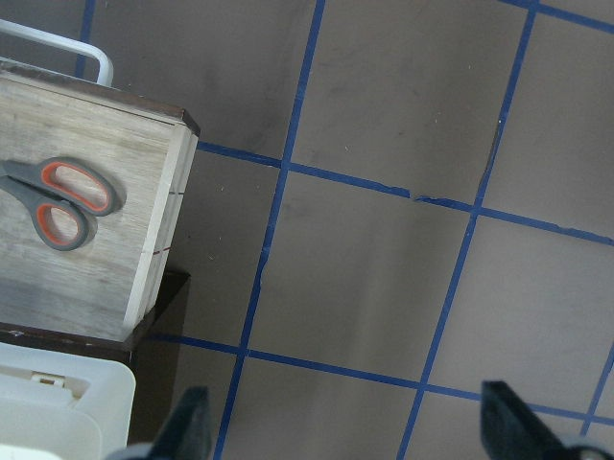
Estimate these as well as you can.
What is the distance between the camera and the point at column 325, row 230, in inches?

Roughly 21.2 inches from the viewpoint.

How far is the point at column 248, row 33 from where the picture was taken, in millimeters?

It's about 495 millimeters away.

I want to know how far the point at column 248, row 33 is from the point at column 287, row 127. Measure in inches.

roughly 4.4 inches

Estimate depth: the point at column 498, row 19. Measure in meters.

0.507 meters, roughly.

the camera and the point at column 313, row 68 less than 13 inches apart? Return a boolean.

False

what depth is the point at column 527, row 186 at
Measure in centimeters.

Its depth is about 54.3 centimeters.

